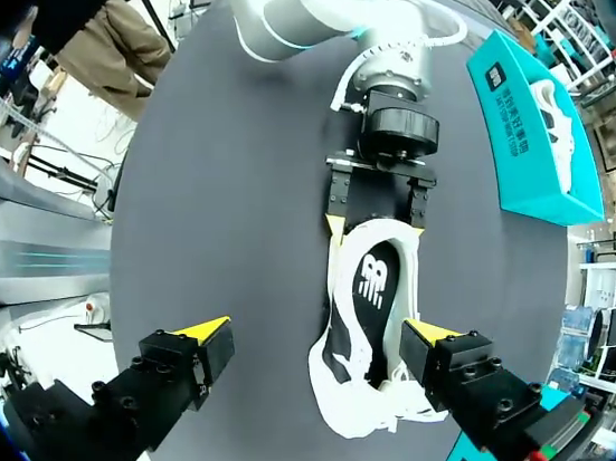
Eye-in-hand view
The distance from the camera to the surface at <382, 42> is 18.8cm.
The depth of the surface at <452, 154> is 31.8cm.
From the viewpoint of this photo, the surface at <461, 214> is 30.6cm away.
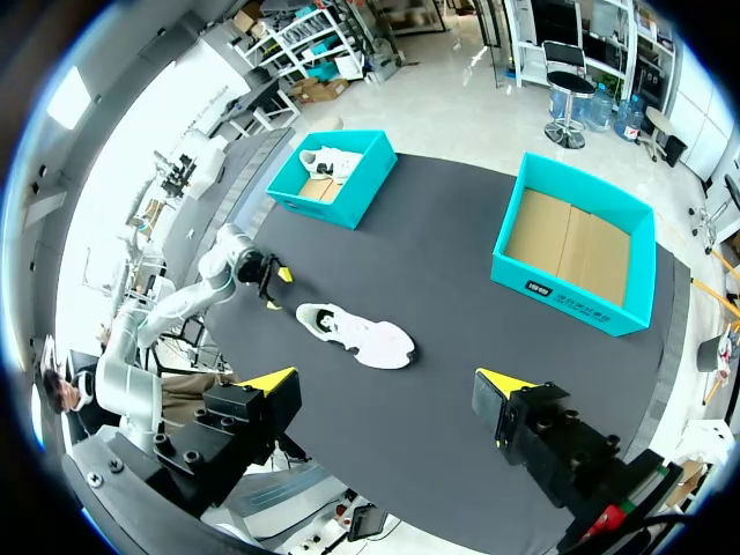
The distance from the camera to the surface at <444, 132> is 176.4cm.
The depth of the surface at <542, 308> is 47.0cm.
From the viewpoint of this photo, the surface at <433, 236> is 62.1cm away.
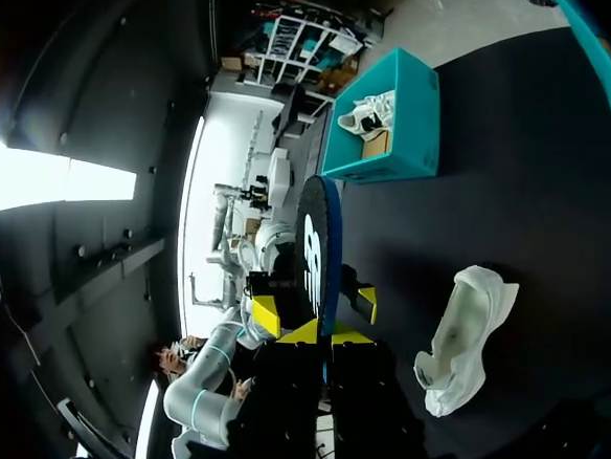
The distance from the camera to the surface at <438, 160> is 40.3cm.
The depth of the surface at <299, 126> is 449.3cm.
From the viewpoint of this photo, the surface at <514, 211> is 22.9cm away.
